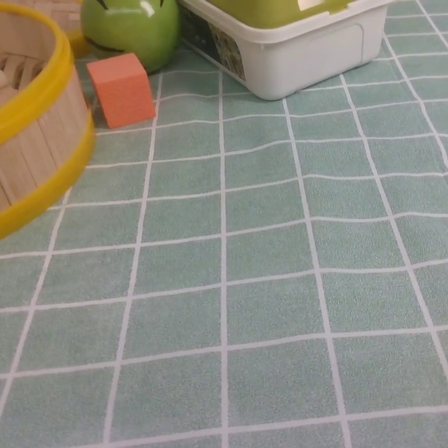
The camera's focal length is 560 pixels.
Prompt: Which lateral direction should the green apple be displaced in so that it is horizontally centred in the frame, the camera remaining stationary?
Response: right

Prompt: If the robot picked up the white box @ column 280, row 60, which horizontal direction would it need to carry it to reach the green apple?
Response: left

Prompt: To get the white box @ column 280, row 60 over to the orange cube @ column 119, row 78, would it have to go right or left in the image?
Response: left

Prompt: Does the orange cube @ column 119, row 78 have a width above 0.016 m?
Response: Yes.

